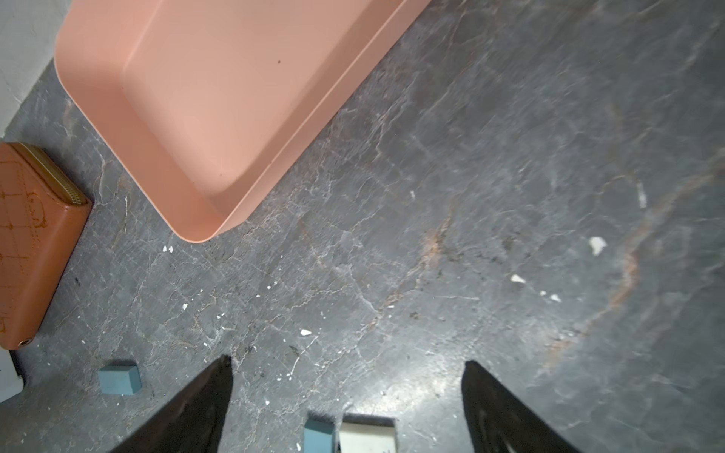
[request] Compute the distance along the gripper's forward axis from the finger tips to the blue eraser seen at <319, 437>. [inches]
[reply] 2.2
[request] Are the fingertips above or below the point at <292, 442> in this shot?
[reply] above
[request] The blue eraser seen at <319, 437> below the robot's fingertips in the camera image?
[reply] yes
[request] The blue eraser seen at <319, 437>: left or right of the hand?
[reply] left
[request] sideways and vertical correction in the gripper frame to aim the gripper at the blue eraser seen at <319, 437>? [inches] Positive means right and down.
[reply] -1.1, 6.1
